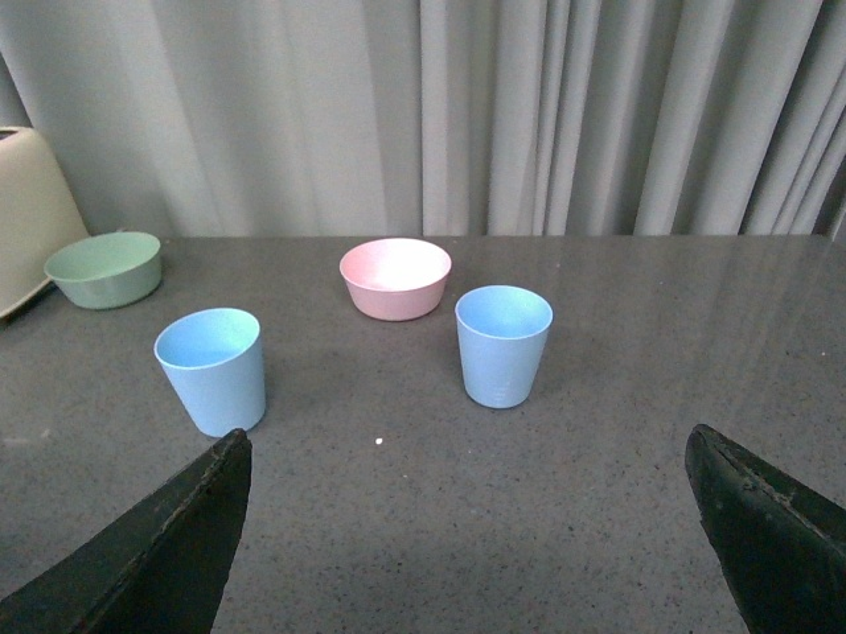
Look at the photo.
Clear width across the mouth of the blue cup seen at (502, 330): 71 millimeters
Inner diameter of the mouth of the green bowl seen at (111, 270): 116 millimeters
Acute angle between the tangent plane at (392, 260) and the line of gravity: 30°
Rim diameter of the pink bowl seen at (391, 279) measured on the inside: 112 millimeters
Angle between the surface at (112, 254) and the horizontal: 41°
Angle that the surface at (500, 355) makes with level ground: 80°
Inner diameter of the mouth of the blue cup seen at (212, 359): 70 millimeters
